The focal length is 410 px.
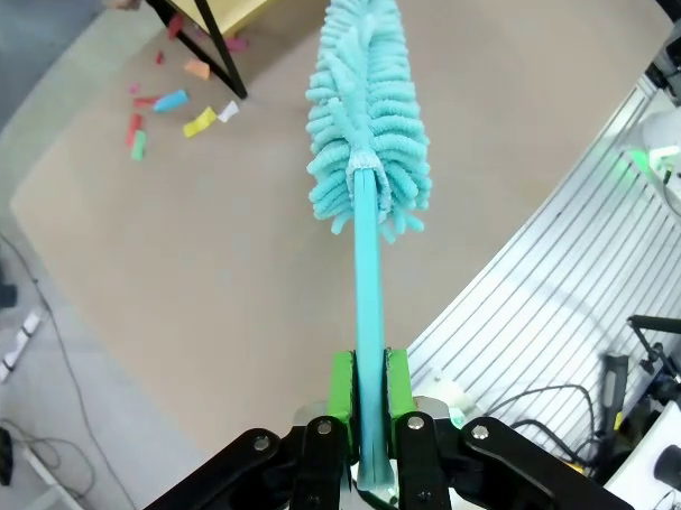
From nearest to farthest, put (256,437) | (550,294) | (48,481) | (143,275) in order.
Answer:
(256,437)
(143,275)
(550,294)
(48,481)

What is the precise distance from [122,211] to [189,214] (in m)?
0.104

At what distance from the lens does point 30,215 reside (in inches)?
20.11

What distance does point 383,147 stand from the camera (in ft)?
0.613

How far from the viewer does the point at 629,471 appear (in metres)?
0.544

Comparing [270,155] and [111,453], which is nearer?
[270,155]

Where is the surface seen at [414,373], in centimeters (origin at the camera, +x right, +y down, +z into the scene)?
(12.3, 19.8, 65.2)

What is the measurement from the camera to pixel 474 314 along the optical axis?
0.659 m

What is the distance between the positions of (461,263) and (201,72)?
45.4cm

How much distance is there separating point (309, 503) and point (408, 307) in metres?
0.450

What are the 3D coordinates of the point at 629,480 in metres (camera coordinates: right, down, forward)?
(0.545, 0.426, 0.543)

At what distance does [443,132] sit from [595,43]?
0.368m

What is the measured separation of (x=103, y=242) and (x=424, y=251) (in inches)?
17.58

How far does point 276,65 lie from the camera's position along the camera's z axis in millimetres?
530

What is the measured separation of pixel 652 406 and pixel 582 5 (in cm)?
80.8

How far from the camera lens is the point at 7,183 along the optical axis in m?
1.416

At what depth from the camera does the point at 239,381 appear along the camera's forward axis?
1.681 ft

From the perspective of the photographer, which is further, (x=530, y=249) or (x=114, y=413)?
(x=114, y=413)

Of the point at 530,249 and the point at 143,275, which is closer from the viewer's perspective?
the point at 143,275

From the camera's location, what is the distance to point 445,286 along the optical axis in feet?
1.717

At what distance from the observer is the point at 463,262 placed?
1.723 feet

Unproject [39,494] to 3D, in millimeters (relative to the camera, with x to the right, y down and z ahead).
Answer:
(-1462, 1155, 1323)

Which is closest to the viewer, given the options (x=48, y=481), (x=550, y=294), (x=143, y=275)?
(x=143, y=275)
